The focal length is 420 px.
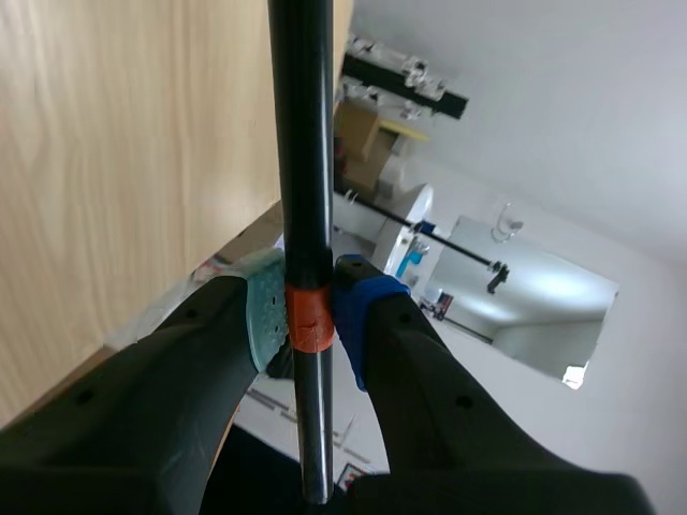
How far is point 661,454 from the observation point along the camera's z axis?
2.041 meters

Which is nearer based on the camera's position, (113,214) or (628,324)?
(113,214)

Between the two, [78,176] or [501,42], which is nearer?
[78,176]

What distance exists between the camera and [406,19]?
5.060 feet

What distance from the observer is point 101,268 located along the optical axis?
24.3 cm

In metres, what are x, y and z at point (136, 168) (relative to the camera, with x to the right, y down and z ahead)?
(-0.119, -0.048, 0.232)

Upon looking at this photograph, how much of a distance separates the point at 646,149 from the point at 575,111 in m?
0.298

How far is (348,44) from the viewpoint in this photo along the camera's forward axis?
158.0 centimetres

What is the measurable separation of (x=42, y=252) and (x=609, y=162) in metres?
1.967

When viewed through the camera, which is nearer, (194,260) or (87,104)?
(87,104)

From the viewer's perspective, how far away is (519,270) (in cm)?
230.4

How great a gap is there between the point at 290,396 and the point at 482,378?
3.387 ft

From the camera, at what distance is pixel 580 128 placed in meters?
1.604

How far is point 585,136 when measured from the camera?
1634mm

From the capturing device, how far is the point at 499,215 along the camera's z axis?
2350mm

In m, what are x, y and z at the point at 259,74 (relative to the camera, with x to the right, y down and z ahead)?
(-0.065, -0.128, 0.297)

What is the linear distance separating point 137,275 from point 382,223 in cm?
189.1
